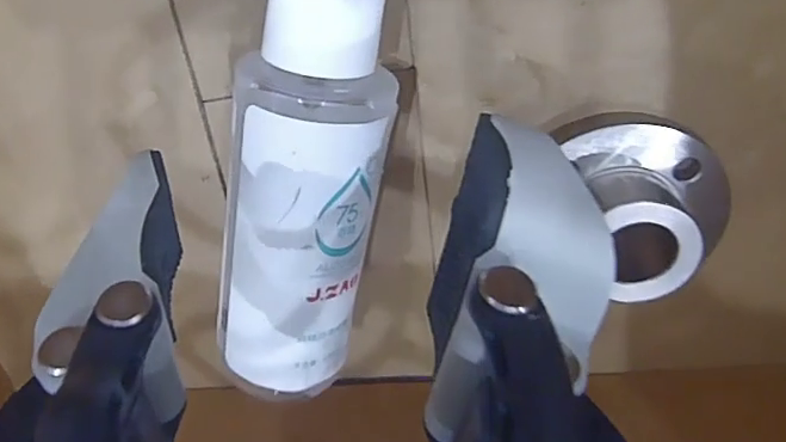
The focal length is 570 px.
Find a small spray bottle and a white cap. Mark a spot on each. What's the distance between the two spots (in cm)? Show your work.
Small spray bottle: pixel (317, 104), depth ≈ 10.8 cm
White cap: pixel (322, 29), depth ≈ 10.6 cm
Difference in the image plane ≈ 1.4 cm
Depth difference = 10.8 - 10.6 = 0.2 cm
Straight-line distance = √(difference in the image plane² + depth difference²) = √(1.4² + 0.2²) = 1.4 cm
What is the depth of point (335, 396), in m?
0.19
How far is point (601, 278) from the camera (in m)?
0.09
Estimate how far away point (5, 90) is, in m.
0.18
